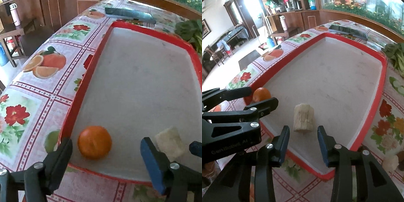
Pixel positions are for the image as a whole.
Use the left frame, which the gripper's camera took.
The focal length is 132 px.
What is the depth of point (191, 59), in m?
0.246
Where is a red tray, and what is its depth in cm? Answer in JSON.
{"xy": [150, 32], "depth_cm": 25.9}
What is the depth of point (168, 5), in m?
0.825
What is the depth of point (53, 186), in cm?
6.7
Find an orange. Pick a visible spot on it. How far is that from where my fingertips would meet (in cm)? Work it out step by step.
Where the fingertips would meet: at (105, 139), depth ≈ 13.1 cm
Orange: at (94, 142), depth ≈ 12.2 cm
Ahead = object depth − fingertip depth = 12.2 − 13.1 = -0.9 cm
Right of the fingertips ≈ -1.0 cm
Down from the fingertips ≈ 0.1 cm
Total distance = √(ahead² + right² + down²) = √((-0.9)² + (-1.0)² + 0.1²) = 1.3 cm
